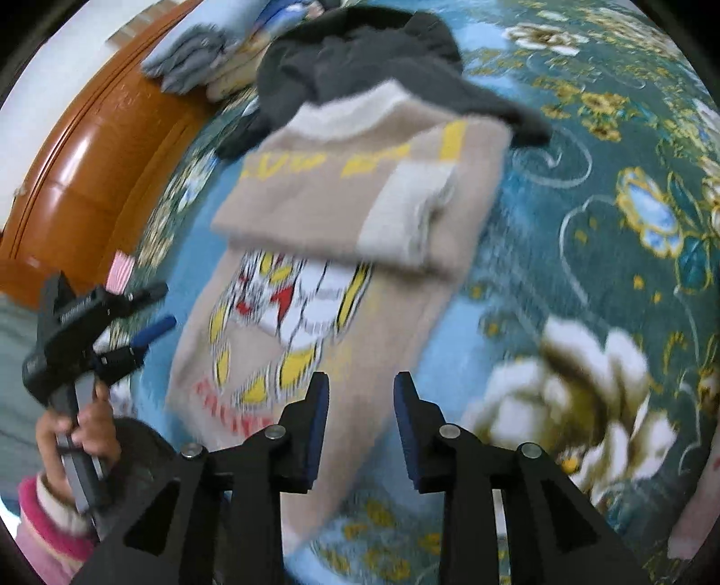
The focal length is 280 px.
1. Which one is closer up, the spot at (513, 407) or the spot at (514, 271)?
The spot at (513, 407)
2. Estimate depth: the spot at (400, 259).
Approximately 17 centimetres
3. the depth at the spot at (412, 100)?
Approximately 20 centimetres
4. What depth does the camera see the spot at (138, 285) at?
Approximately 59 centimetres
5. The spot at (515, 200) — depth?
Approximately 18 centimetres
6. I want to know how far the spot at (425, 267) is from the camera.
Approximately 18 centimetres
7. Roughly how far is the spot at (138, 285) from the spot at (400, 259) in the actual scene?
Approximately 77 centimetres
